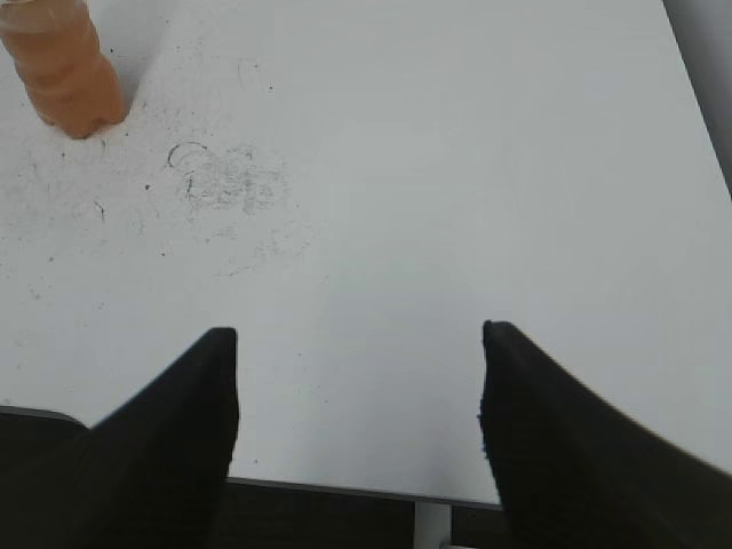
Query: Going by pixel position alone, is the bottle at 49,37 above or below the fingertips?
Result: In the picture, the bottle at 49,37 is above the fingertips.
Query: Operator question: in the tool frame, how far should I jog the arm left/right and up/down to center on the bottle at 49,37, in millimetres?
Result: The gripper should go 179 mm left and 51 mm up.
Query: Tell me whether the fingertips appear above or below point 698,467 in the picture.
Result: The fingertips appear above point 698,467 in the picture.
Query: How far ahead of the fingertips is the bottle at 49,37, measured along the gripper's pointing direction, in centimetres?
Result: The bottle at 49,37 is 26.1 cm ahead.
